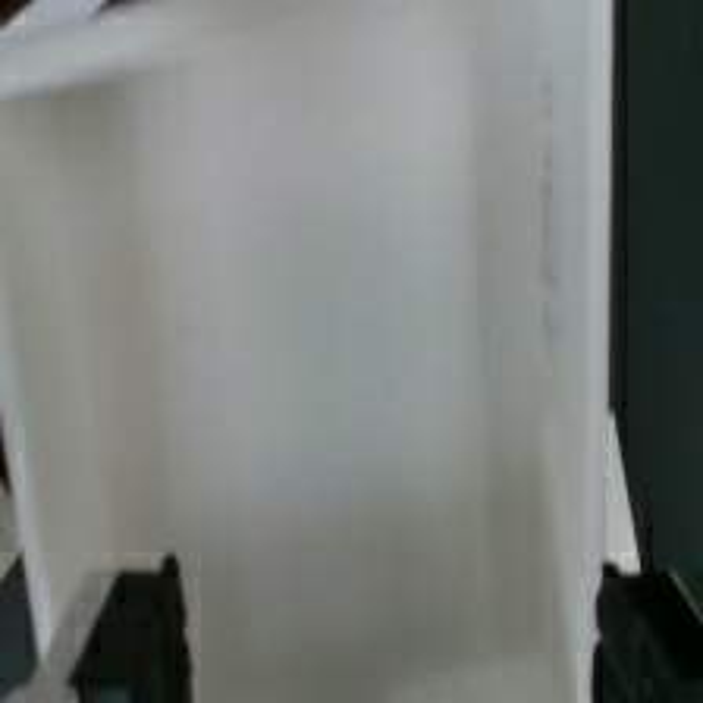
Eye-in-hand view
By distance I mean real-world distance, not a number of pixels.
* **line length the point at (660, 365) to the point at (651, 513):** 1.7 in
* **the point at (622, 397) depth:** 8.9 in
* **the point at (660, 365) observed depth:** 8.9 in
